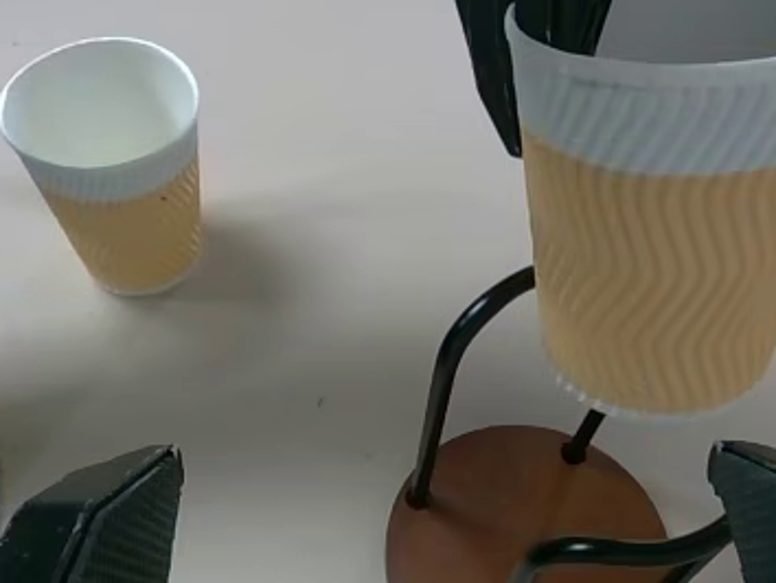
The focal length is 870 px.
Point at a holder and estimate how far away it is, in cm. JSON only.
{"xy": [509, 503], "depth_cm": 32.3}
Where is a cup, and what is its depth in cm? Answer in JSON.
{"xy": [95, 117], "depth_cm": 34.9}
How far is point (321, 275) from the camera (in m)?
0.386
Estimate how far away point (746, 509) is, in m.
0.097
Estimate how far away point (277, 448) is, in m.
0.343
